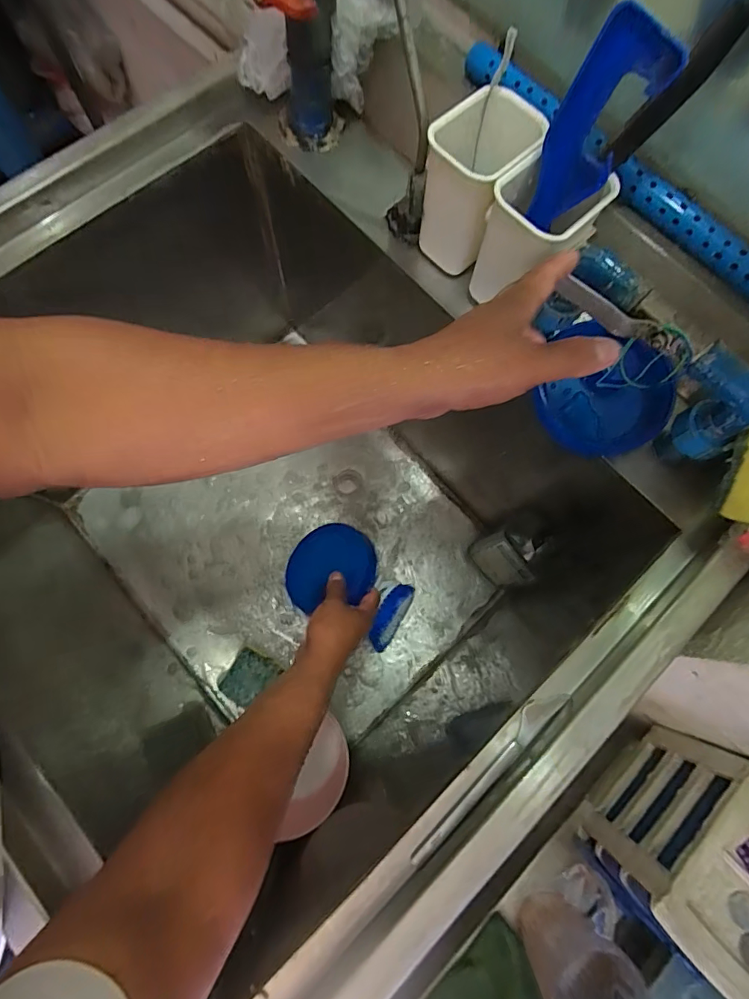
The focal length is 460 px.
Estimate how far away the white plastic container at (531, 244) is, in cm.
40.3
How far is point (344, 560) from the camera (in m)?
0.583
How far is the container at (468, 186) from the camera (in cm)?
42.1
